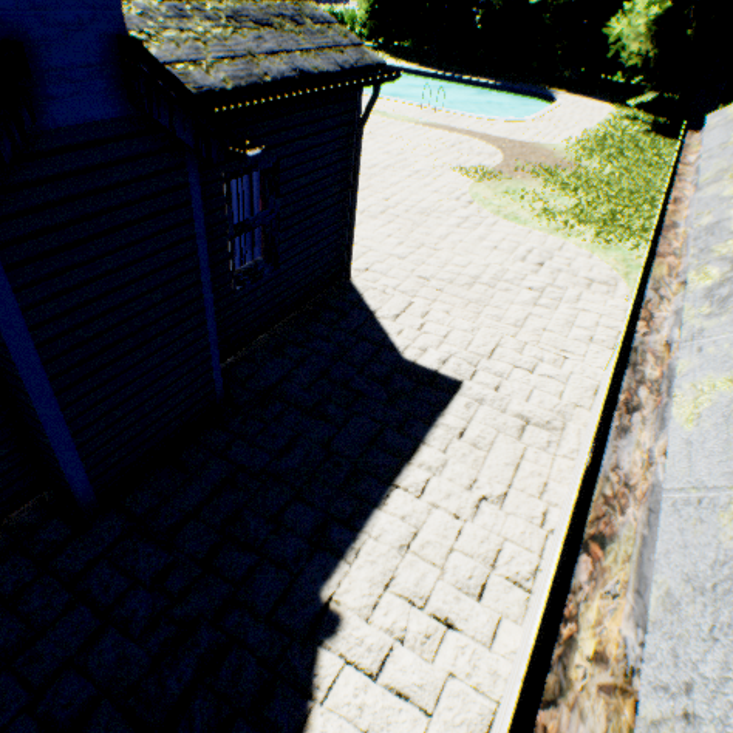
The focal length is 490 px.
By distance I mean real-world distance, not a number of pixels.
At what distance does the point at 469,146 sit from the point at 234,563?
17.2 m

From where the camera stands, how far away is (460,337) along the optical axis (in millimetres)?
8195

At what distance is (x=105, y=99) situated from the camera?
11.9 ft

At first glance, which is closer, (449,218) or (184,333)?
(184,333)

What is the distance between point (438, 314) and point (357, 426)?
319cm

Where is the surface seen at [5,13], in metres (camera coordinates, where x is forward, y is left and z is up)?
(2.91, 2.12, 2.07)

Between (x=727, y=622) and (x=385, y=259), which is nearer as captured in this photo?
(x=727, y=622)

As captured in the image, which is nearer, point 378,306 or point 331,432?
point 331,432

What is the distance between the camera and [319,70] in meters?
6.25

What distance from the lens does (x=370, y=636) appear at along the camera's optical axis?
4302 millimetres

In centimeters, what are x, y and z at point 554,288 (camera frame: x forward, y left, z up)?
(992, -370, 153)

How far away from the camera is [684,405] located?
165 cm

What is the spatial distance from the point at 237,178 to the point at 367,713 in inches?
241

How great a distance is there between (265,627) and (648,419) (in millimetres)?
3702

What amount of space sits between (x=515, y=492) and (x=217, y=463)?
3472 millimetres

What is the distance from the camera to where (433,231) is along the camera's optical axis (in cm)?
1161

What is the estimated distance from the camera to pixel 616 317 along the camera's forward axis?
9.22 m

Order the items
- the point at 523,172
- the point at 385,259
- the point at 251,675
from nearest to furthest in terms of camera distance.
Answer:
the point at 251,675, the point at 385,259, the point at 523,172

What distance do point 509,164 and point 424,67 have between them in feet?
67.6

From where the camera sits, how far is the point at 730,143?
4498 millimetres

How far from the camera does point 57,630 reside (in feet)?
13.3

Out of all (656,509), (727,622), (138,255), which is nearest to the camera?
(727,622)

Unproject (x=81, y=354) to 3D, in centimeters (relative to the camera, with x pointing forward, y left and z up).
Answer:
(421, 246, 10)
